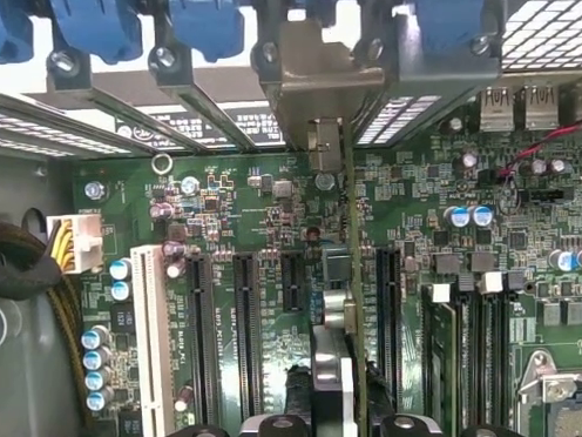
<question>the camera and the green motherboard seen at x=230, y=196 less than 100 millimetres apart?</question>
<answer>no</answer>
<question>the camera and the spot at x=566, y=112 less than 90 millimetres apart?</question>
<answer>no</answer>
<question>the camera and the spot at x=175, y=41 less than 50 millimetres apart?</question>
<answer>no</answer>
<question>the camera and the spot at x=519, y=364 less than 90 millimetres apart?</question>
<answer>no</answer>
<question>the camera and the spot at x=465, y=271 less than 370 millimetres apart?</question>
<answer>yes</answer>
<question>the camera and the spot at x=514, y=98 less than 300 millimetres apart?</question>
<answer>yes</answer>
